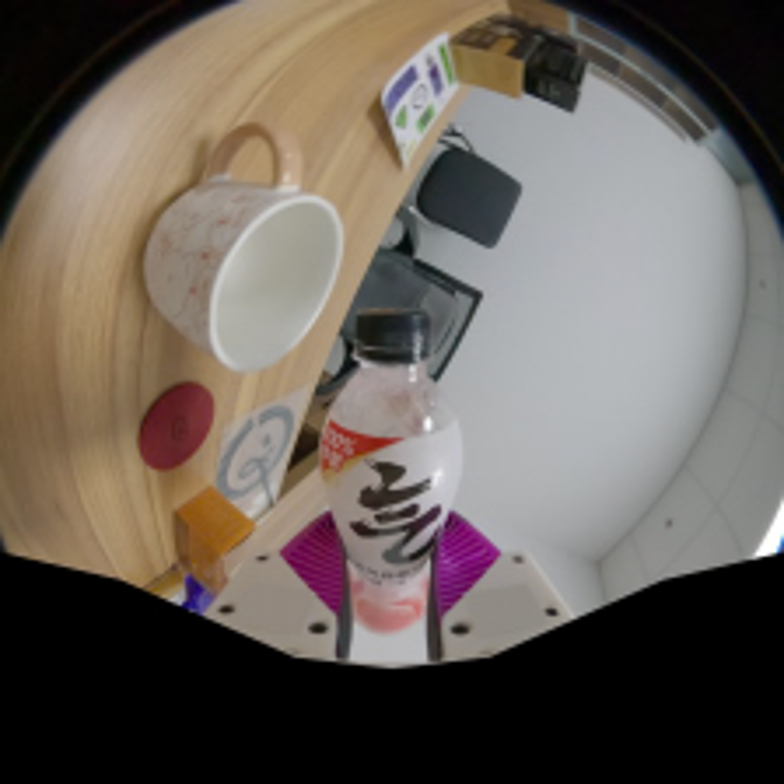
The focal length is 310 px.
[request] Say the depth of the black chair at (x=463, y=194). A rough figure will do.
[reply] ~1.02 m
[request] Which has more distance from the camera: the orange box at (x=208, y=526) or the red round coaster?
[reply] The orange box
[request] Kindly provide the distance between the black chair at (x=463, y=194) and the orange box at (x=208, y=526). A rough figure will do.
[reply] ~1.30 m
